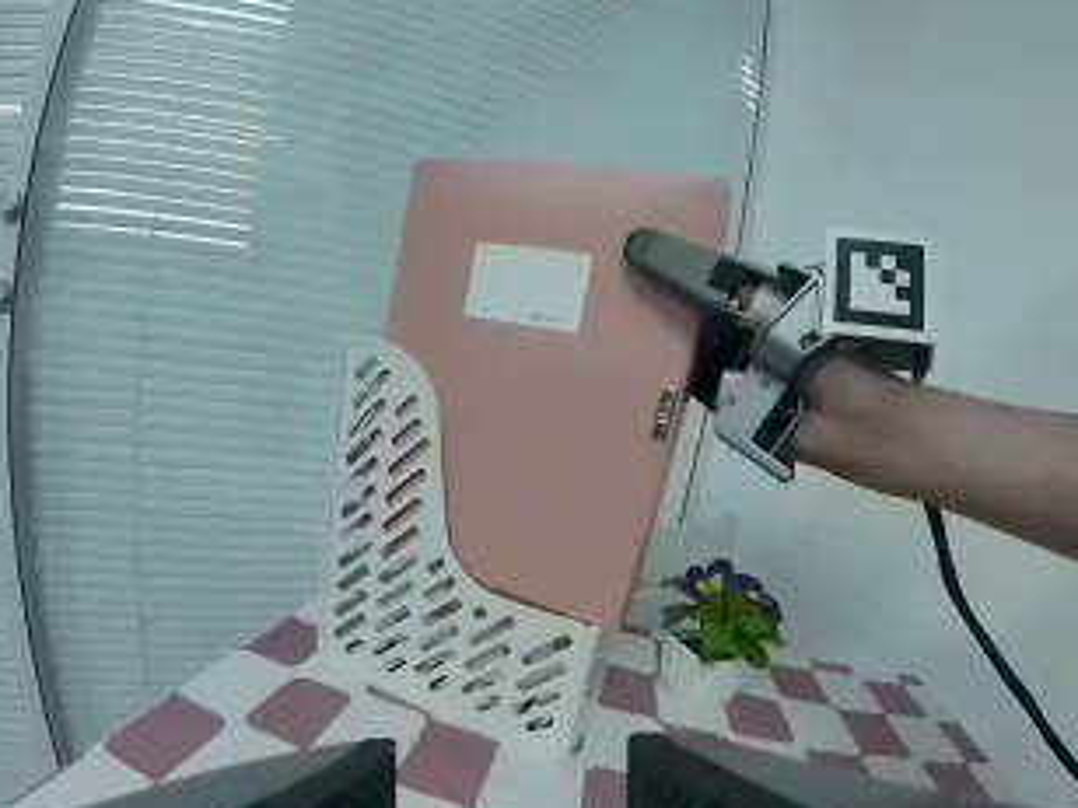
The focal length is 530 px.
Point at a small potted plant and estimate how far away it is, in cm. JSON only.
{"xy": [726, 617], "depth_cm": 45.9}
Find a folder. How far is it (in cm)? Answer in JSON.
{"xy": [558, 417], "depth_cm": 36.9}
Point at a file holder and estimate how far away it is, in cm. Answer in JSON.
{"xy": [414, 575], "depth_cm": 42.9}
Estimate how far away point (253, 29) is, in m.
0.500
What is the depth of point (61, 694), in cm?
62.2
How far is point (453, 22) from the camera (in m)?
0.601
